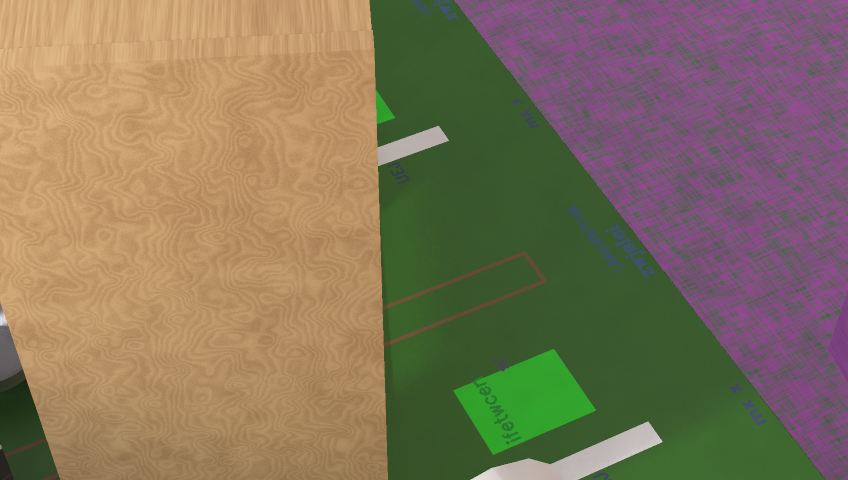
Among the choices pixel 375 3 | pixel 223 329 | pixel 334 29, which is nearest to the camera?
pixel 334 29

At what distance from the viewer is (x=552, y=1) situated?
276.1 centimetres

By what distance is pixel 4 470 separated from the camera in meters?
1.059

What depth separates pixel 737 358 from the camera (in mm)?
2248

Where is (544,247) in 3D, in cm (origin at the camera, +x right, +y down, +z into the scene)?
(10.3, 0.6, 131.3)

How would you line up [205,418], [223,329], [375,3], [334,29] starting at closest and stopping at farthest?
[334,29]
[223,329]
[205,418]
[375,3]

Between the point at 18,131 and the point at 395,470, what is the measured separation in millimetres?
512

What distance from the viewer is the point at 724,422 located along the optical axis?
1.197m

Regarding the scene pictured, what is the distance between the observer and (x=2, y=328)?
1250 millimetres

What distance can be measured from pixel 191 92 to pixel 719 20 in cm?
211.8

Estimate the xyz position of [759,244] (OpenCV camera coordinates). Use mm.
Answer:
(522, 7, 2390)

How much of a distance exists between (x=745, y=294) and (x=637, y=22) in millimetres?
625

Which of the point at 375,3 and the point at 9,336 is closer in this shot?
the point at 9,336

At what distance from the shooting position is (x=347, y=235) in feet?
2.694

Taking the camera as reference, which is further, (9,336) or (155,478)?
(9,336)

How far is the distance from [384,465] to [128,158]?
323 millimetres

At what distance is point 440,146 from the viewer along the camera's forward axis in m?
1.390

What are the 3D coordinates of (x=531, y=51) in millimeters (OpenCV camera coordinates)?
(187, -328, 2675)

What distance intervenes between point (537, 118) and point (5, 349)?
0.516 m

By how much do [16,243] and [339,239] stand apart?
0.169m

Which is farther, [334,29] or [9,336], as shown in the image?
[9,336]

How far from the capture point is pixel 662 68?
8.686ft

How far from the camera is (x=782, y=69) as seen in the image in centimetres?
264.6
